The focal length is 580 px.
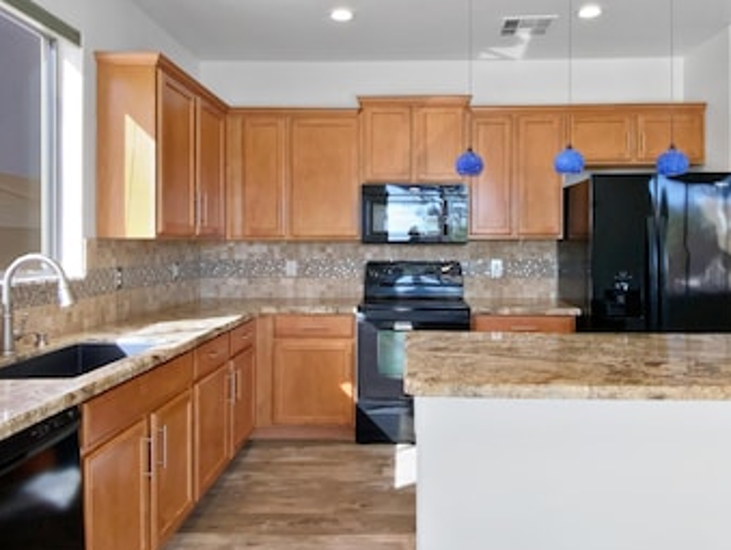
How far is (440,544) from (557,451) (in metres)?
0.52

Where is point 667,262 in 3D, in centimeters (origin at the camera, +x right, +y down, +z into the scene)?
(189, -9, 347)

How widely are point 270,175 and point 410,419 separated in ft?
6.60

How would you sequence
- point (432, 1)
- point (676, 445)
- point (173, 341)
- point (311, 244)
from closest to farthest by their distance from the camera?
point (676, 445)
point (173, 341)
point (432, 1)
point (311, 244)

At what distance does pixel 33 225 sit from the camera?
116 inches

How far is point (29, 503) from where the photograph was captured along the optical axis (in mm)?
1698

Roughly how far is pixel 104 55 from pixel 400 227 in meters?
2.15

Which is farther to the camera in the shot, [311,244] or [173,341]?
[311,244]

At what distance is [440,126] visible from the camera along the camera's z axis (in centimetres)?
411

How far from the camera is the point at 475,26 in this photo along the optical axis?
11.9 feet

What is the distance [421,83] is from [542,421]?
3.15m

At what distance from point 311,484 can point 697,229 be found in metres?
2.77

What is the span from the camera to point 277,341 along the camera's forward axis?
409cm

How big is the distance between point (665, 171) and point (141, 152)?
2.62 m

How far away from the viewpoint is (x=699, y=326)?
3.51m

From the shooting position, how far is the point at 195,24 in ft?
12.4

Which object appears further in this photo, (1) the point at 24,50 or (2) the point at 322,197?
(2) the point at 322,197

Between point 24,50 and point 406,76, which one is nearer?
point 24,50

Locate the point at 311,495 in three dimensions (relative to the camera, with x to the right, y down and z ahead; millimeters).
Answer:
(-266, 1145, 3232)

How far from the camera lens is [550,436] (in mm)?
2047

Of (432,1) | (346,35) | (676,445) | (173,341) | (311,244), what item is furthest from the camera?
(311,244)

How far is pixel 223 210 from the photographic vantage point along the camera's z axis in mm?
4317

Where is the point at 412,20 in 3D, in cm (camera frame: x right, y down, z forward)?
(32, -165, 356)
